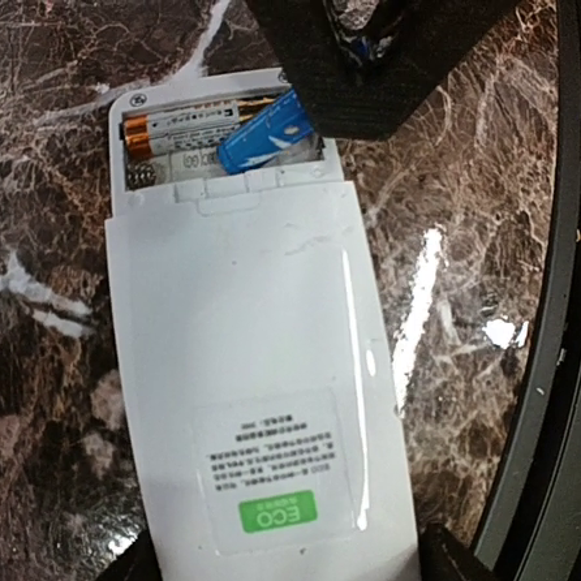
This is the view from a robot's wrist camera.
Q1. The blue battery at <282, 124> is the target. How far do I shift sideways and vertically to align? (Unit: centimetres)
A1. Left 0.3 cm, up 8.7 cm

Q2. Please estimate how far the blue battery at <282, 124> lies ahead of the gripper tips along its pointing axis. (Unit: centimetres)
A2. About 2.9 cm

